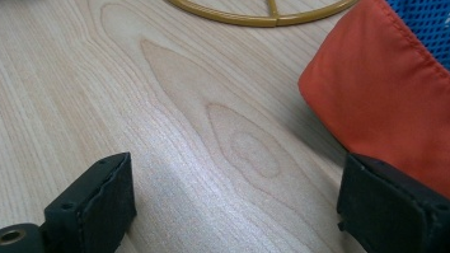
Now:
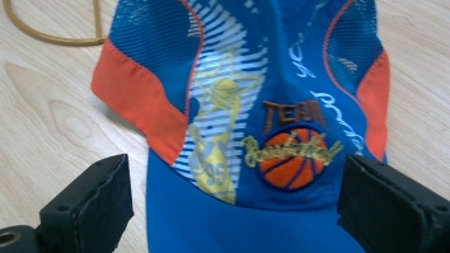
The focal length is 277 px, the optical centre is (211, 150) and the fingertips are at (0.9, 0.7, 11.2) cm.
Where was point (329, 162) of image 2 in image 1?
out of view
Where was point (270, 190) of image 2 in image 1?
out of view
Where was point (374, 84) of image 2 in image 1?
out of view
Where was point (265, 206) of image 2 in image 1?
out of view
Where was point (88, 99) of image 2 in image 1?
[269, 110]
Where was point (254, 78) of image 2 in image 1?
out of view
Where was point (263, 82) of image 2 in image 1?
out of view
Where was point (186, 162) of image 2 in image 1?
out of view
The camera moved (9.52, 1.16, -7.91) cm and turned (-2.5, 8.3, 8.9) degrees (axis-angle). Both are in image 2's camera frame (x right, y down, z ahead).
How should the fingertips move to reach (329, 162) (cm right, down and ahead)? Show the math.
In image 1: out of view, so can't triangulate
Depth ≈ 12.4 cm
Right of the camera = (x - centre x) * depth / focal length = (329 - 211) * 12.4 / 277 = 5.3 cm
Down from the camera = (y - centre y) * depth / focal length = (162 - 150) * 12.4 / 277 = 0.5 cm
Offset = (right, down, depth) - fingertips = (5.3, 0.5, 12.4) - (0.9, 0.7, 11.2) = (4.4, -0.2, 1.2) cm
Between the fingers? maybe
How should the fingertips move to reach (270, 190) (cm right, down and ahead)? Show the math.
In image 1: out of view, so can't triangulate
Depth ≈ 12.9 cm
Right of the camera = (x - centre x) * depth / focal length = (270 - 211) * 12.9 / 277 = 2.7 cm
Down from the camera = (y - centre y) * depth / focal length = (190 - 150) * 12.9 / 277 = 1.9 cm
Offset = (right, down, depth) - fingertips = (2.7, 1.9, 12.9) - (0.9, 0.7, 11.2) = (1.8, 1.2, 1.7) cm
Between the fingers? maybe
